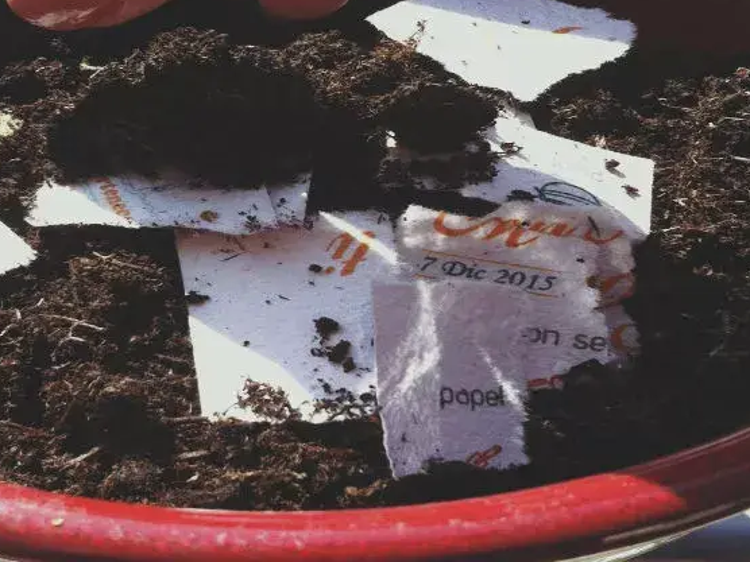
Input: How far away does the torn paper scrap near x=163, y=205 sit from the point where this was shot? Give it in cm. A rough figure will do.
Output: 21
